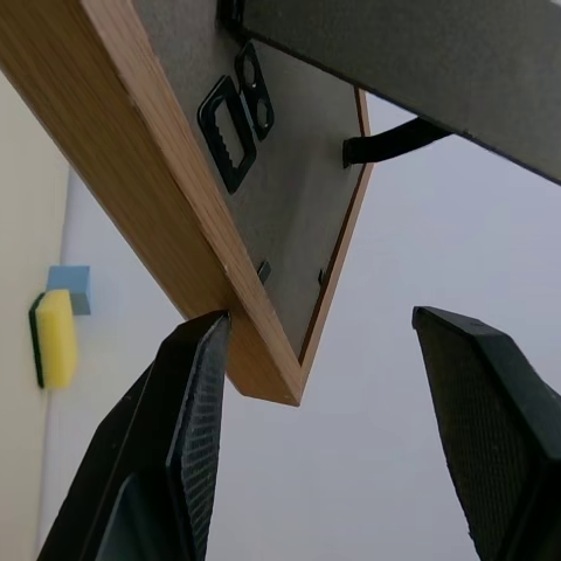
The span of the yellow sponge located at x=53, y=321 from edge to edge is 1.7 inches.
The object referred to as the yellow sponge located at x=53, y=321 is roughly 4.1 inches long.
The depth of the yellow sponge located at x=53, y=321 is 18.9 inches.
